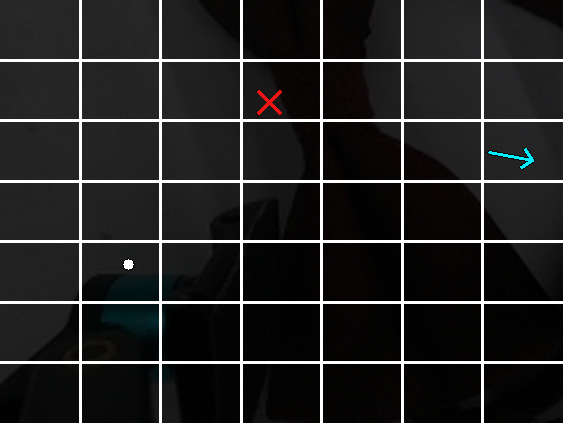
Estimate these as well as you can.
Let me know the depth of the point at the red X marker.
12.5 cm
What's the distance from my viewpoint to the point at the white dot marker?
11.7 cm
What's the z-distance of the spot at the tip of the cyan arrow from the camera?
12.7 cm
